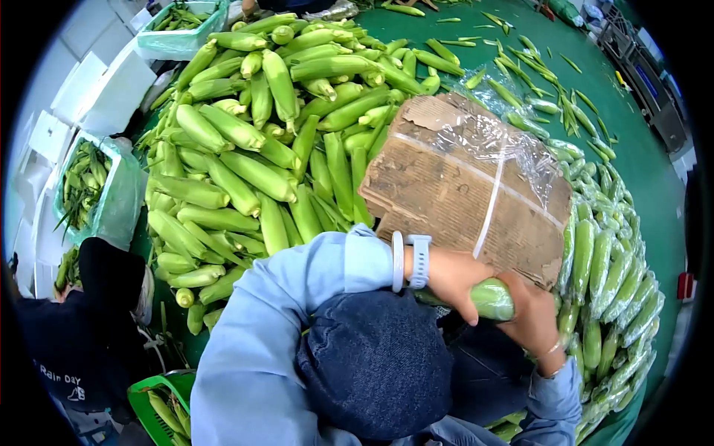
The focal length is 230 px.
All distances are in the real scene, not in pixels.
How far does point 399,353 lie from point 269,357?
3.92 inches

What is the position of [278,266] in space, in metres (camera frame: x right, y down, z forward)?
(-0.087, 0.050, 0.251)

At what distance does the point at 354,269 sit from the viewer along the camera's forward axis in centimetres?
23.3

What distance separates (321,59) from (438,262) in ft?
1.700

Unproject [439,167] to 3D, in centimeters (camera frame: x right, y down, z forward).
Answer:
(15.7, -10.3, 39.6)

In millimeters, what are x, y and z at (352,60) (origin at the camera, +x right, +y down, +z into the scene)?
(-4, -408, 468)

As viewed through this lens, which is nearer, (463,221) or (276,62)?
(463,221)

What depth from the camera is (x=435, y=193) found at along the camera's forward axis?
386 mm

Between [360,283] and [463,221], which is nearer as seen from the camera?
[360,283]

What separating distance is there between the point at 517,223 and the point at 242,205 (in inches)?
22.82

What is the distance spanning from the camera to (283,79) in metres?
0.440

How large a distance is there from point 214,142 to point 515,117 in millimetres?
993

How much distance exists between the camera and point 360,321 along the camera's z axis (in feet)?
0.522

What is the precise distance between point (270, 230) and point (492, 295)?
0.453 m

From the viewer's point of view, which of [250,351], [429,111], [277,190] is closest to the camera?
[250,351]

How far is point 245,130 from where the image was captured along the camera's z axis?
0.453 metres

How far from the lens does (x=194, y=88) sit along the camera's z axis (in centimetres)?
44.2

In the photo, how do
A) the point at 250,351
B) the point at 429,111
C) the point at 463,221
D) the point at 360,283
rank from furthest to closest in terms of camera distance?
the point at 429,111 → the point at 463,221 → the point at 360,283 → the point at 250,351

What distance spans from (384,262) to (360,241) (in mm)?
34

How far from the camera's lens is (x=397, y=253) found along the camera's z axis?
0.230m

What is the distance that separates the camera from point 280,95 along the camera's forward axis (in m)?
0.447

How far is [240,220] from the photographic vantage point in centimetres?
47.9
